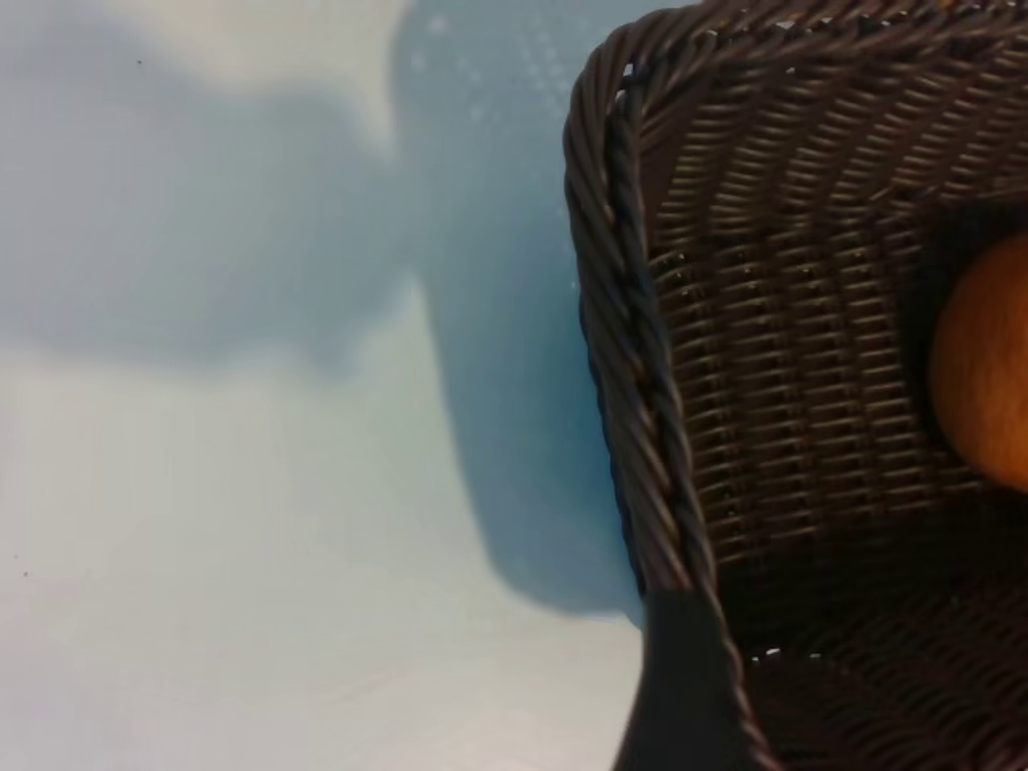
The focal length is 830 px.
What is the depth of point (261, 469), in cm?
20.3
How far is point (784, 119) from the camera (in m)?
0.190
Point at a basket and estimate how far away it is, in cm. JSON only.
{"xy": [619, 355], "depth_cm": 15.4}
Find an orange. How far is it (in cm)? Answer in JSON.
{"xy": [983, 367], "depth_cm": 21.2}
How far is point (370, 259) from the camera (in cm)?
21.5
